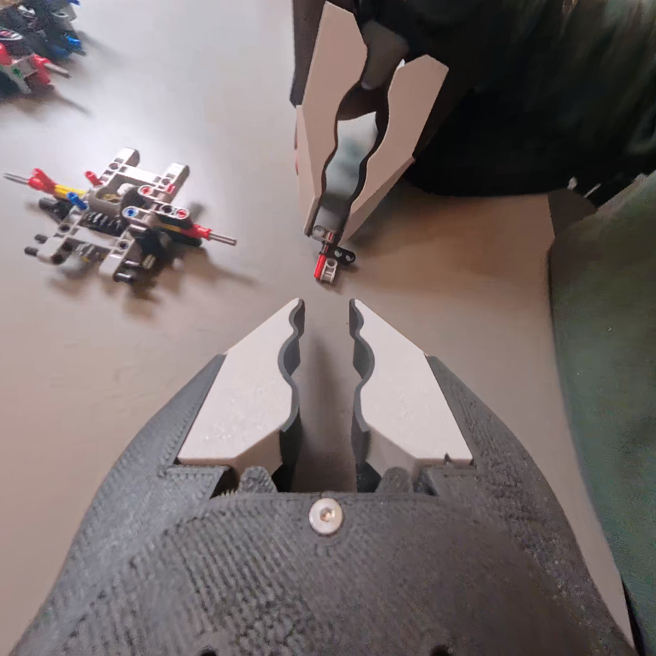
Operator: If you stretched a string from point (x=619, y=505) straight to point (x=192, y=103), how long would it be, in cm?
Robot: roughly 38.2cm
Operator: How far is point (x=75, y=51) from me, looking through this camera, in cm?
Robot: Around 22.1cm.
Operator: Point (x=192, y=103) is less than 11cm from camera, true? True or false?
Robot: false
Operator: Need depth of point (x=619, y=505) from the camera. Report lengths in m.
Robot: Around 0.139m.
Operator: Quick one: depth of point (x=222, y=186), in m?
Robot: Estimated at 0.195m.
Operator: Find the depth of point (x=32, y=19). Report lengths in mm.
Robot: 206mm.
